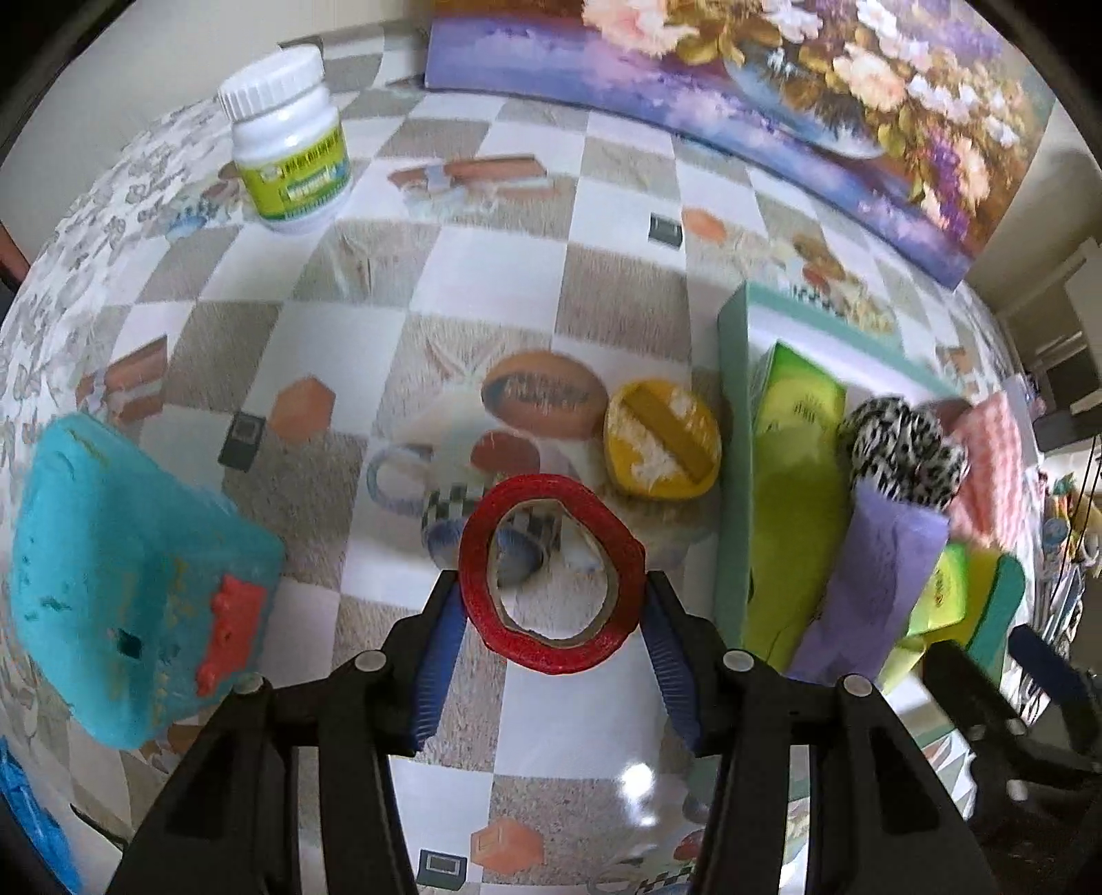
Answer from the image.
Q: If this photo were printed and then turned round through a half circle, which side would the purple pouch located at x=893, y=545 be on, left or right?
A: left
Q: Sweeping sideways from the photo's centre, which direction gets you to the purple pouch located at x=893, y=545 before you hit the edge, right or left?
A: right
